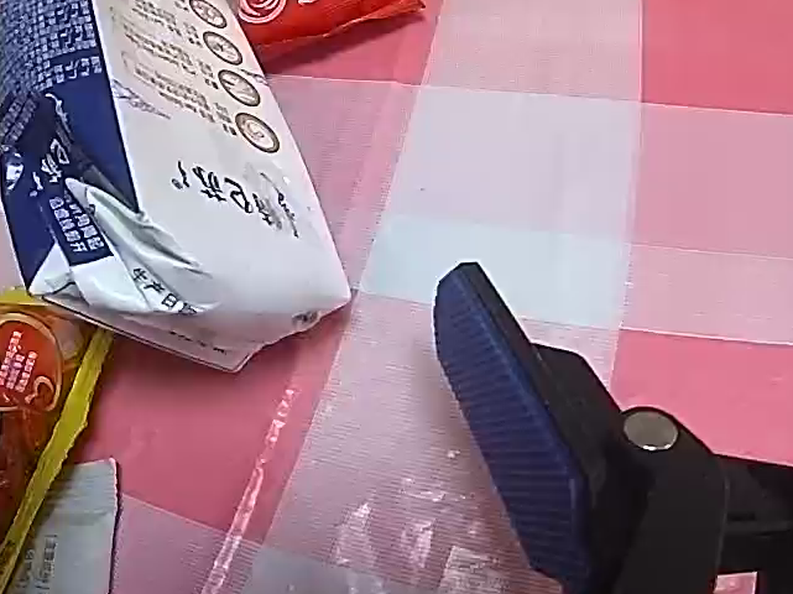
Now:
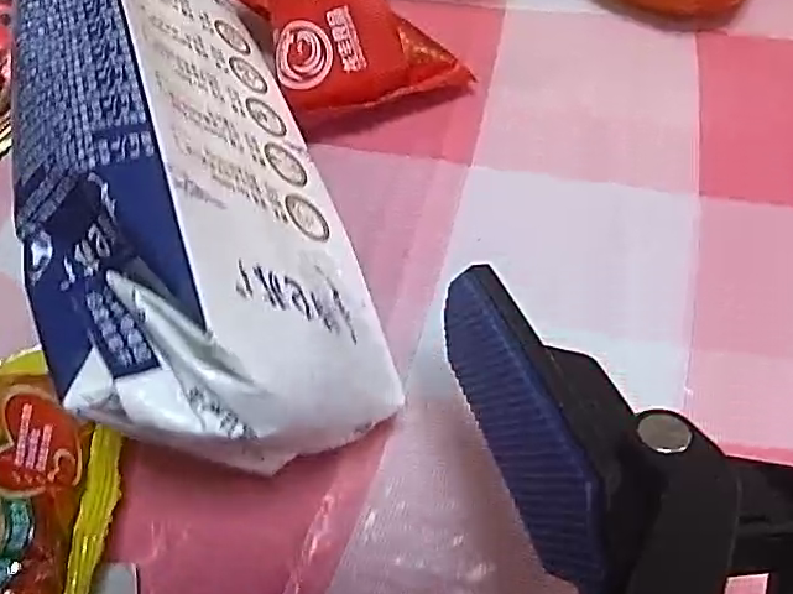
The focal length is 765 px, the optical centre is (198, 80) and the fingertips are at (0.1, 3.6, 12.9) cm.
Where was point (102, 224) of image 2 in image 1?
[60, 137]
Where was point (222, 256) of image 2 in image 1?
[161, 156]
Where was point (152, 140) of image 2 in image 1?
[100, 61]
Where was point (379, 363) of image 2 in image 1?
[323, 257]
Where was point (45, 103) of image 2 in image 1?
[13, 40]
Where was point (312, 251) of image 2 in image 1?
[260, 161]
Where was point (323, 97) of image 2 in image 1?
[281, 30]
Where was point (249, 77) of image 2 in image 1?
[208, 14]
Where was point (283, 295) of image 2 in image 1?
[222, 191]
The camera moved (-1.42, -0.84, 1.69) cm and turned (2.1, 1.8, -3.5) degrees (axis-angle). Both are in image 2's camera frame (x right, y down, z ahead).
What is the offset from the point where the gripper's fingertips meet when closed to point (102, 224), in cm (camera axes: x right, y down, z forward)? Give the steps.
In image 1: (60, 137)
Lens distortion: small
Corrected for the turn = (60, 137) rotated by (-2.1, -1.8, 3.5) degrees = (30, 156)
Parallax in x = 30 - 102 = -72 px
Pixels from centre = 30 - 198 = -168 px
Depth = (focal length × move right - pixels from centre × move ahead) / parallax = (765 × (-1.42) - (-168) × 1.69) / (-72) = (-1086.3 - (-283.92)) / (-72) = -802.38 / (-72) = 11.1 cm
Right of the camera = (x - centre x) × depth / focal length = (102 - 198) × 11.1 / 765 = -1.4 cm
Down from the camera = (y - centre y) × depth / focal length = (224 - 80) × 11.1 / 765 = 2.1 cm
Offset = (right, down, depth) - fingertips = (-1.4, 2.1, 11.1) - (0.1, 3.6, 12.9) = (-1.5, -1.5, -1.8) cm
Would closing now pinch that exact spot? no
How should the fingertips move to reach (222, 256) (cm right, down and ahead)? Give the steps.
In image 1: (161, 156)
Lens distortion: small
Corrected for the turn = (161, 156) rotated by (-2.1, -1.8, 3.5) degrees = (131, 181)
Parallax in x = 131 - 222 = -91 px
Pixels from centre = 131 - 198 = -67 px
Depth = (focal length × move right - pixels from centre × move ahead) / parallax = (765 × (-1.42) - (-67) × 1.69) / (-91) = (-1086.3 - (-113.23)) / (-91) = -973.07 / (-91) = 10.7 cm
Right of the camera = (x - centre x) × depth / focal length = (222 - 198) × 10.7 / 765 = 0.3 cm
Down from the camera = (y - centre y) × depth / focal length = (256 - 80) × 10.7 / 765 = 2.5 cm
Offset = (right, down, depth) - fingertips = (0.3, 2.5, 10.7) - (0.1, 3.6, 12.9) = (0.2, -1.1, -2.2) cm
Would closing now pinch that exact spot? maybe
